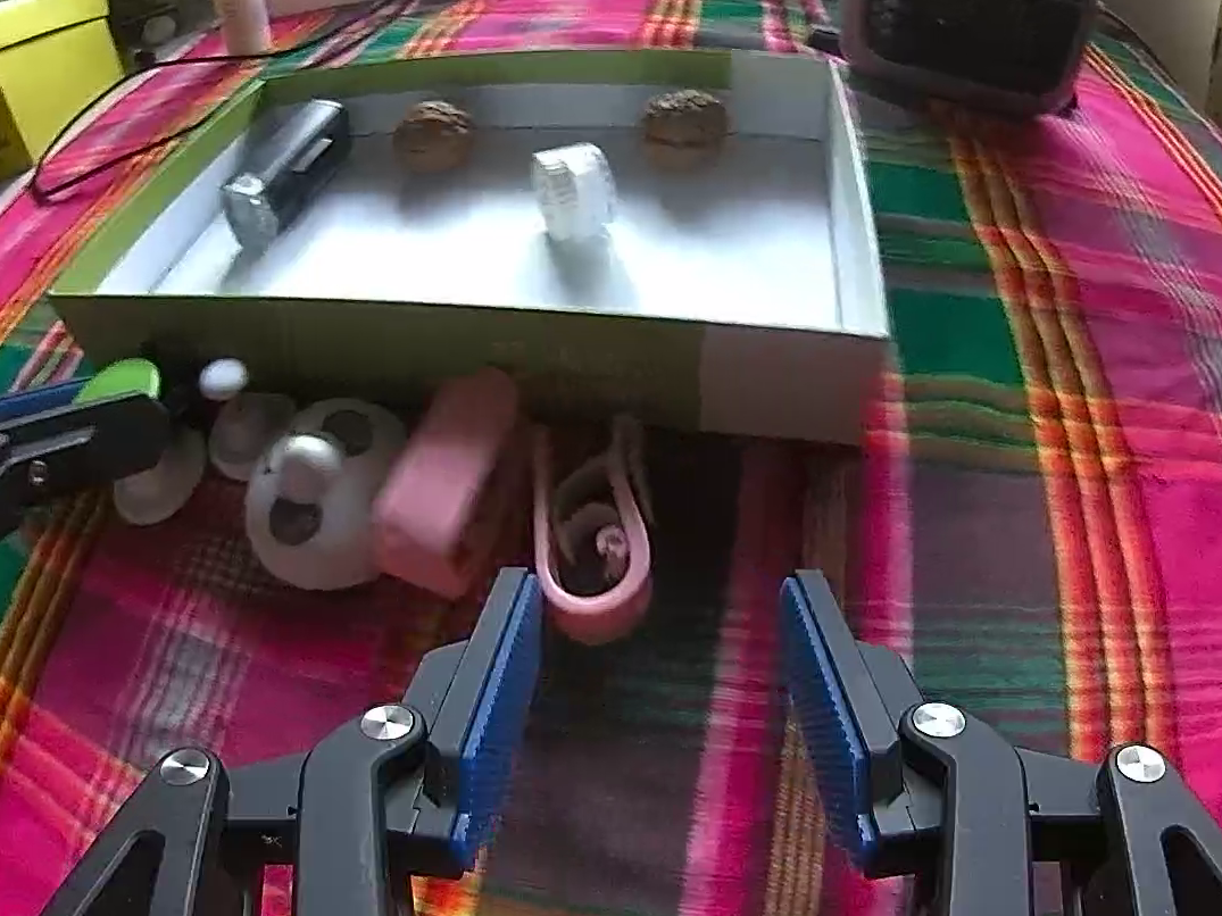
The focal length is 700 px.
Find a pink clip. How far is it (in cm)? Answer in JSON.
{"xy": [599, 509], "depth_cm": 14.1}
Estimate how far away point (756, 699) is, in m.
0.125
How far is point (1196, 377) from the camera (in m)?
0.173
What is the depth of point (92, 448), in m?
0.115
